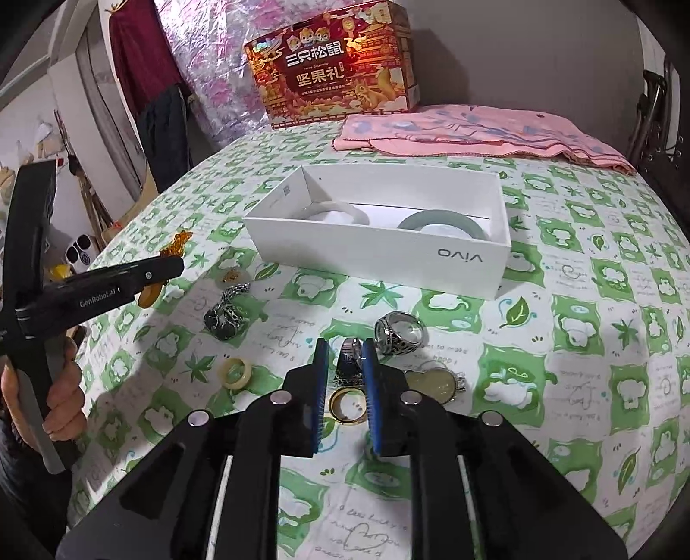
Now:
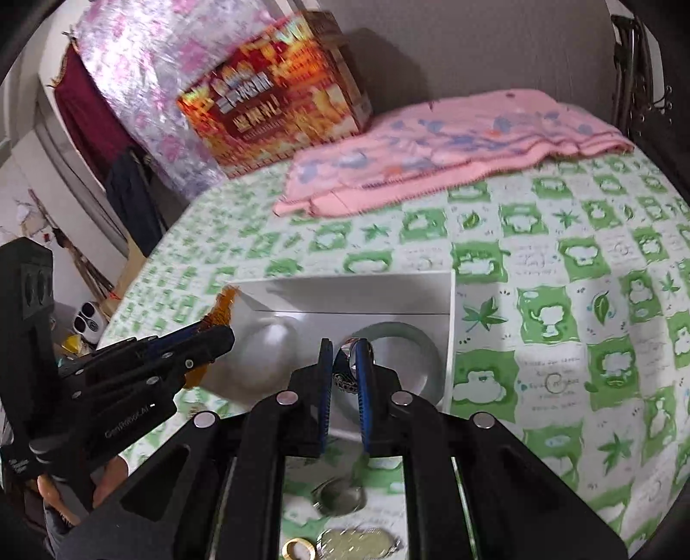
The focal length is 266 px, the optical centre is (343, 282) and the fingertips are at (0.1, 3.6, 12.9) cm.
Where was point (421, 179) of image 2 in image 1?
[463, 145]
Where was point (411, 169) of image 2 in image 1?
[455, 138]
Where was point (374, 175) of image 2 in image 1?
[426, 134]
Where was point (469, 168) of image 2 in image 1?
[501, 147]
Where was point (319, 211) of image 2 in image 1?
[377, 149]
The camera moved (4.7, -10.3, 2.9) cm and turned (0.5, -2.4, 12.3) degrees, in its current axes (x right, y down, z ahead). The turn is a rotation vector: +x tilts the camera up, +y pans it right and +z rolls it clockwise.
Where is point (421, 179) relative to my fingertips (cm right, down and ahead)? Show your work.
In image 1: (463, 145)
Lens distortion: too large to triangulate
Depth by eye: about 26.4 cm
Right of the camera: about 8.4 cm
Down from the camera: about -11.2 cm
From the fingertips = (right, down, depth) - fingertips = (8.4, -11.2, 26.4) - (0.1, 3.6, 12.9) = (8.3, -14.8, 13.5) cm
Between the fingers? no
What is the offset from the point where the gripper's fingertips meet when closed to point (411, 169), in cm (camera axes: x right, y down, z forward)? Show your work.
In image 1: (455, 138)
Lens distortion: too large to triangulate
Depth by eye: about 27.8 cm
Right of the camera: about 7.8 cm
Down from the camera: about -13.0 cm
From the fingertips = (right, down, depth) - fingertips = (7.8, -13.0, 27.8) - (0.1, 3.6, 12.9) = (7.7, -16.6, 14.9) cm
Between the fingers? no
